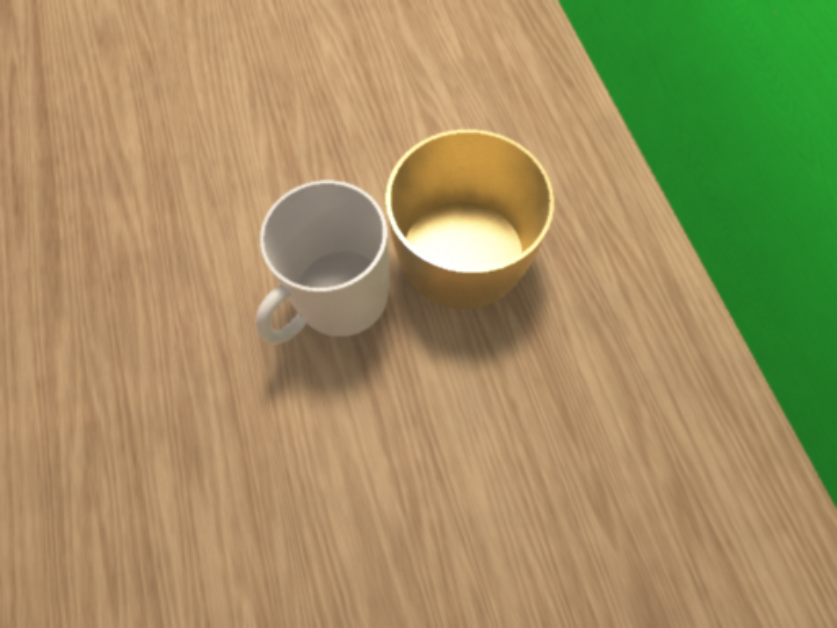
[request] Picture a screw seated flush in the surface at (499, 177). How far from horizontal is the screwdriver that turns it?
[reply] 5°
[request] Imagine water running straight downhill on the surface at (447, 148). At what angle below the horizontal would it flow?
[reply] 89°
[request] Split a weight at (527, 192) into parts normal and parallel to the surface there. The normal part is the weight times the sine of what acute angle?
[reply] 4°
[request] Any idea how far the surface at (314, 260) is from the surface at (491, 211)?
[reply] 0.155 m
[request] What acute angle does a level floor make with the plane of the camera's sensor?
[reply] 22°
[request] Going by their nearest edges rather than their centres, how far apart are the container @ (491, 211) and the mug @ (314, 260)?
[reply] 0.005 m
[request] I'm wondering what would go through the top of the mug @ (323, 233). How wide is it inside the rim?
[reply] 0.079 m
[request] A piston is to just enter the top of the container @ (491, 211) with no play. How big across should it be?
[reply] 0.113 m
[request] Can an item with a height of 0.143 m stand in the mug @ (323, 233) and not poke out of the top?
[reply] No
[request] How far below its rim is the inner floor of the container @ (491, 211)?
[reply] 0.082 m
